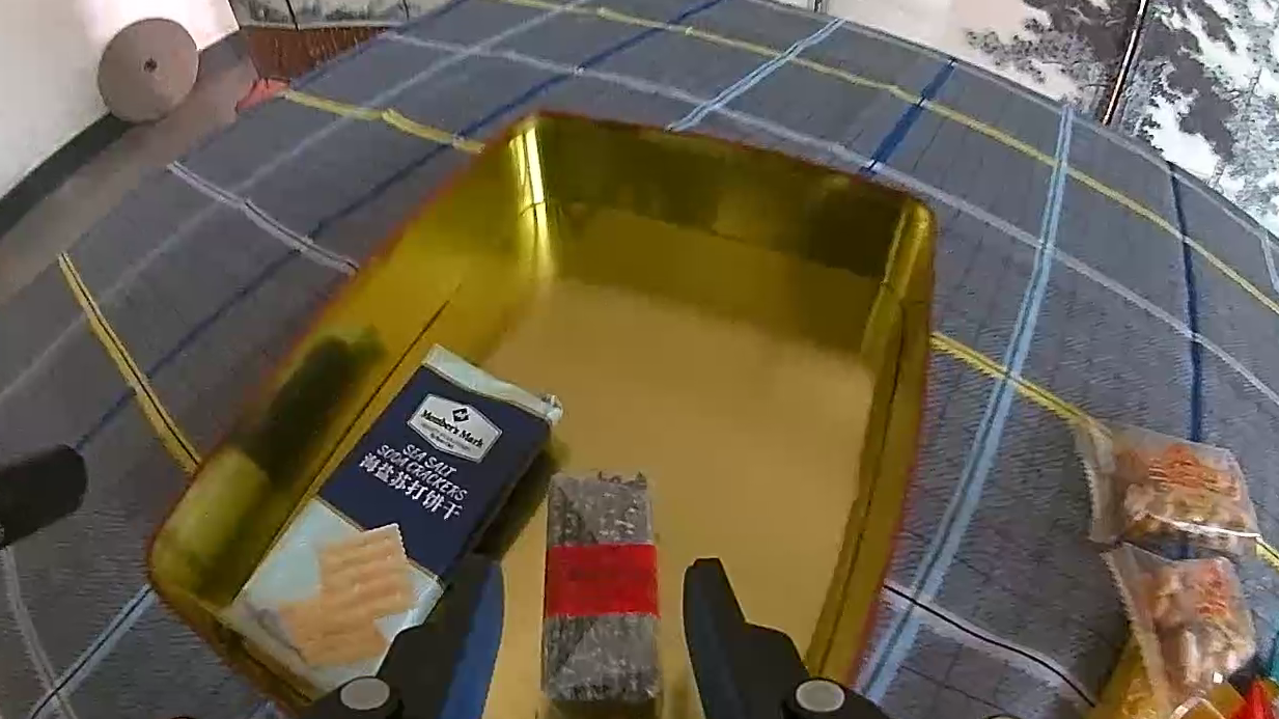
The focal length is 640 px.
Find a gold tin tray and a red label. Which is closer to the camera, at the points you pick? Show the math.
Gold tin tray: pixel (719, 311), depth ≈ 24.3 cm
Red label: pixel (587, 578), depth ≈ 14.7 cm
Depths: 14.7 < 24.3
Answer: red label
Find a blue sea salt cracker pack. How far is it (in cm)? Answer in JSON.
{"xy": [356, 569], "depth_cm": 17.2}
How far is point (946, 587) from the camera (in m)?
0.17
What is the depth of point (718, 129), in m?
0.33
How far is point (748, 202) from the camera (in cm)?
24.7
